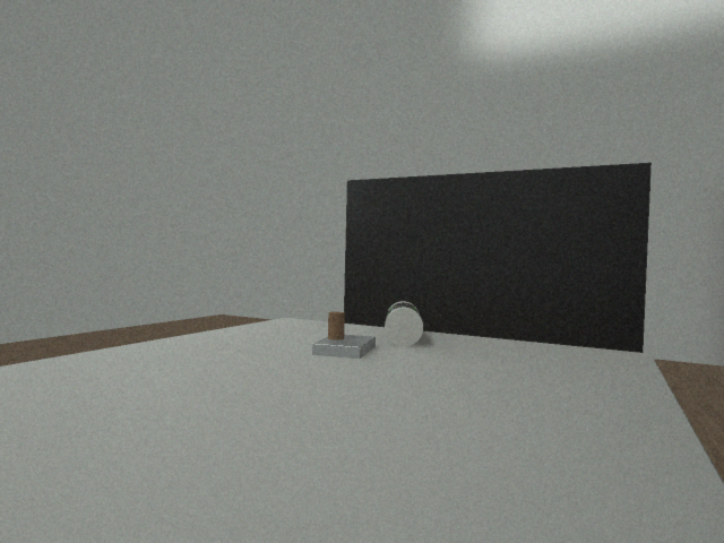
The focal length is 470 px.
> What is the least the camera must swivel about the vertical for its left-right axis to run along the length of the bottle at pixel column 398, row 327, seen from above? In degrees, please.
86
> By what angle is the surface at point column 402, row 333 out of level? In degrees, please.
90
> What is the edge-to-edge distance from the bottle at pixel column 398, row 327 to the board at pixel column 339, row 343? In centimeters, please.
1.9
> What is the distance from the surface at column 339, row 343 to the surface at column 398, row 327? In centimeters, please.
11.0
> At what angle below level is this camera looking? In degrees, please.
2
